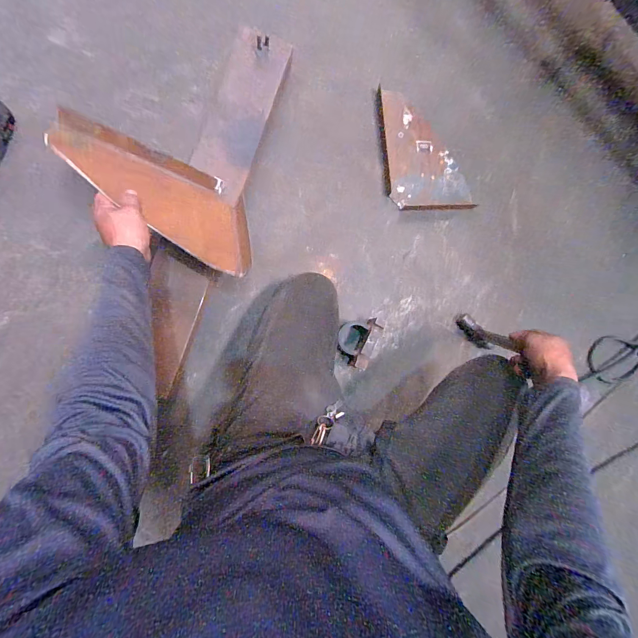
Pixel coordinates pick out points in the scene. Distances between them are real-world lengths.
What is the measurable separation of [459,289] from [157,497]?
0.850 m

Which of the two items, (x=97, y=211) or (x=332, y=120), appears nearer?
(x=97, y=211)

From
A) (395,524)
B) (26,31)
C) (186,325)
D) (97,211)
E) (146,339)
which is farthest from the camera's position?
(26,31)

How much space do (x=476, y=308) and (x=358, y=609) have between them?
2.435 feet

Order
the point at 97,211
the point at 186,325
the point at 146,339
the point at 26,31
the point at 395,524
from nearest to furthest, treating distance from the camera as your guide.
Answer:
the point at 395,524 → the point at 146,339 → the point at 97,211 → the point at 186,325 → the point at 26,31

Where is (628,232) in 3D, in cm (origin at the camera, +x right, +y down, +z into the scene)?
(96.1, -26.9, 102.0)

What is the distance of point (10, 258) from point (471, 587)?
1220 millimetres

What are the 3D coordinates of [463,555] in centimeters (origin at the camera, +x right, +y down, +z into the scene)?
(31.9, 52.2, 72.5)

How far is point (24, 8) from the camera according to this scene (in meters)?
0.773

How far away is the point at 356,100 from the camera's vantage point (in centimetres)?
86.9

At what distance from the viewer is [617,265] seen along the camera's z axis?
38.80 inches

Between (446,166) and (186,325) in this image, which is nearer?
(186,325)

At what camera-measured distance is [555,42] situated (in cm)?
91.9

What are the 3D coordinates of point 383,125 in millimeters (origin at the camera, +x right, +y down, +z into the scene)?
(168, -503, 853)

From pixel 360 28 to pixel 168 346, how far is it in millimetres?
1055

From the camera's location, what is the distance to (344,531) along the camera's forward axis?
34.6 cm

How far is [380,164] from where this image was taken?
0.866 metres

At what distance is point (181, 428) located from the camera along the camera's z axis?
28.20 inches

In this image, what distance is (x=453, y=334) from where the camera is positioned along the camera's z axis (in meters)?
0.865

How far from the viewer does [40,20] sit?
2.557ft

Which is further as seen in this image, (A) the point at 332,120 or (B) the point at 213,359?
(A) the point at 332,120

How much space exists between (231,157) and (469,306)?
0.695 metres

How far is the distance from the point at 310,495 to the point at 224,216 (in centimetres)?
53.7
